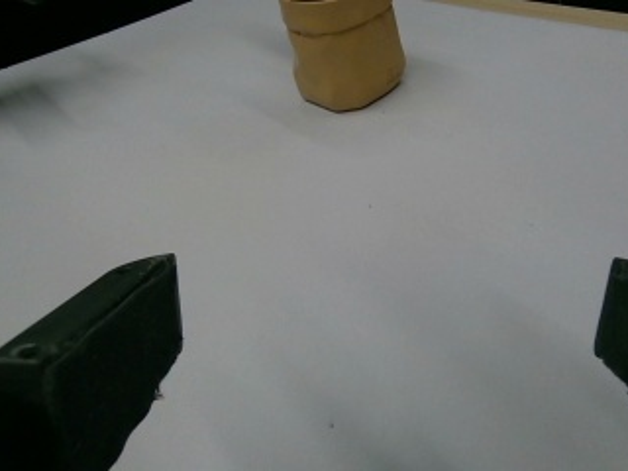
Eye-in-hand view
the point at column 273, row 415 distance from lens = 164 mm
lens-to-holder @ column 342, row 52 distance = 281 mm
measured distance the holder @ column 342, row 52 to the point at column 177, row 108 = 161 mm
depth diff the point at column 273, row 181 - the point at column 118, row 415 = 197 mm
